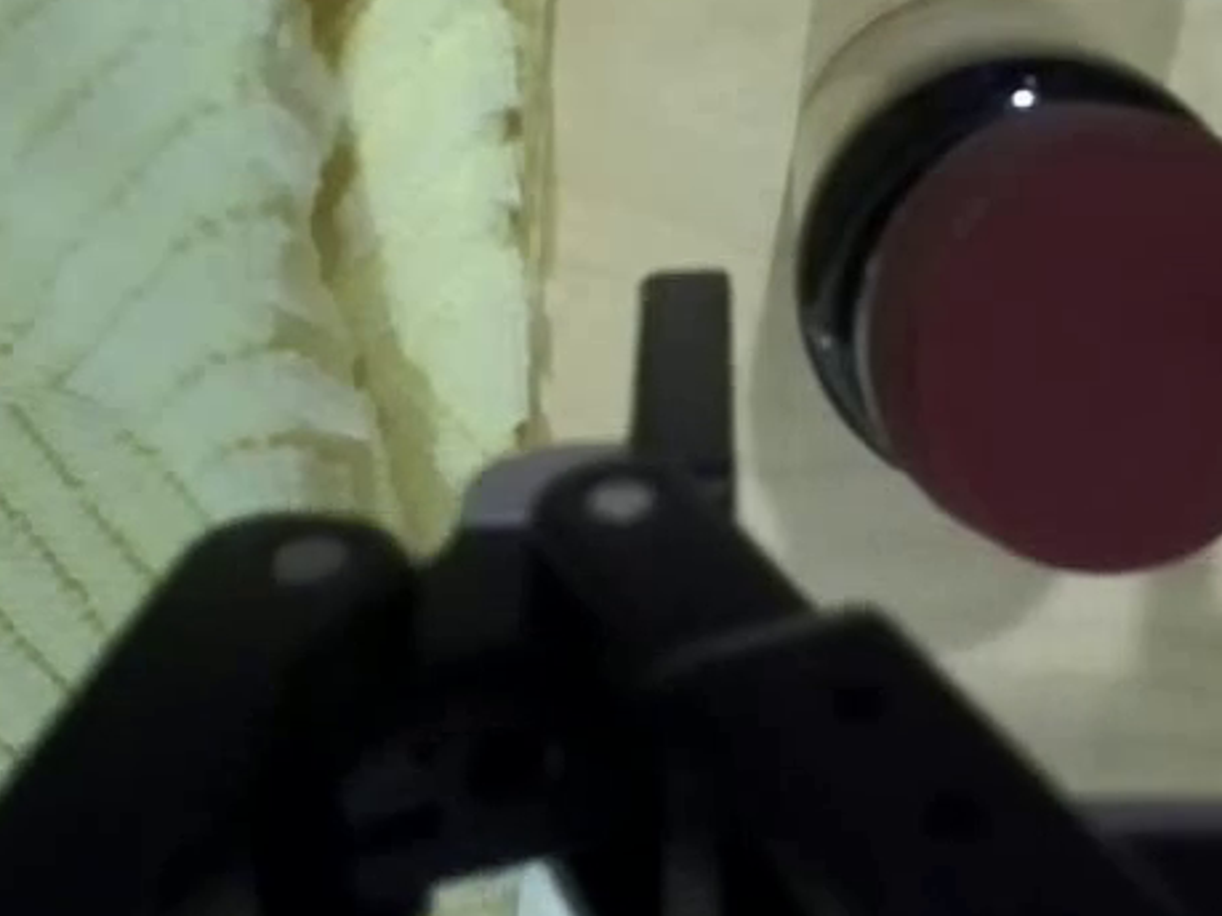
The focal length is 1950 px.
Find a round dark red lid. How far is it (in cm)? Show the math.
Pixel: (1098, 304)
Edges: (975, 529), (1211, 136)
Span in pixels = sqrt((1211 - 975)^2 + (529 - 136)^2) = 458 px
Actual span ≈ 3.8 cm
Distance from the camera = focal length * actual span / span in pixels = 1950 * 3.8 / 458 = 16.2 cm
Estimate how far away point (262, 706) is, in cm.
10.1
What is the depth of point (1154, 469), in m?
0.17
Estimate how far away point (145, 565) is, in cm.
23.4
